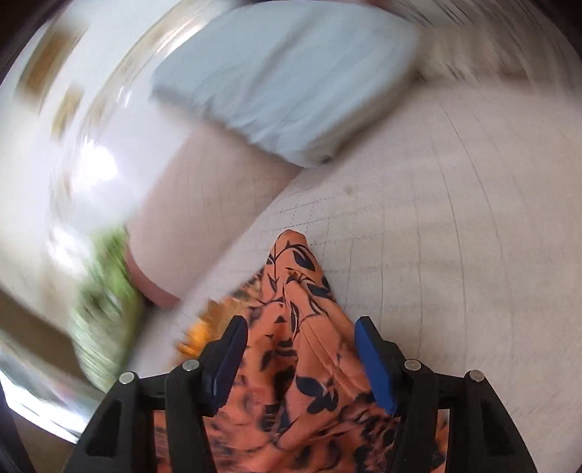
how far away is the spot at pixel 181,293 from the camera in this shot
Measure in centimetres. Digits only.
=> 49.0
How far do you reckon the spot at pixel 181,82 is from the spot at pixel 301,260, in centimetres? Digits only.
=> 41.8
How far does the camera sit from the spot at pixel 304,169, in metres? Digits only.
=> 0.390
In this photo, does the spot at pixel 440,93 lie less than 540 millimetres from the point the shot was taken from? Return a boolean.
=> true
